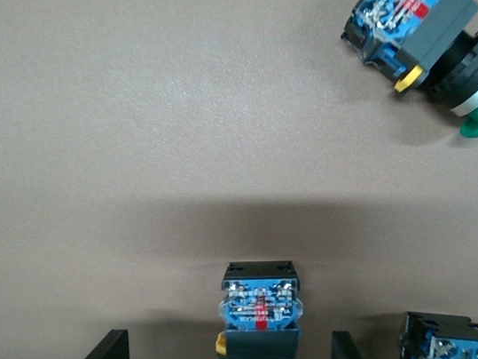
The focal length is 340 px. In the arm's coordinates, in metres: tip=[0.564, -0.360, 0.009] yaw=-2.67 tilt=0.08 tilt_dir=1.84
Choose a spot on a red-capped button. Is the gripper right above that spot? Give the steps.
Red-capped button: at (260, 334)
Where the gripper would land: (231, 338)
Error right in the image ≈ 0.014 m
Error up in the image ≈ 0.008 m
Image right, in the arm's axes = (cos(yaw), sin(yaw)) = (cos(-2.67), sin(-2.67)) = (-0.891, -0.454)
Image up, in the arm's axes = (-sin(yaw), cos(yaw)) = (0.454, -0.891)
Move = error right * image right + error up * image up = 0.014 * (-0.891, -0.454) + 0.008 * (0.454, -0.891) = (-0.009, -0.013) m
New position = tip + move = (0.564, -0.360) + (-0.009, -0.013) = (0.555, -0.373) m
Length of the move = sqrt((-0.009)^2 + (-0.013)^2) = 0.016 m
Lined up (within 0.02 m)? 0.016 < 0.02, so yes
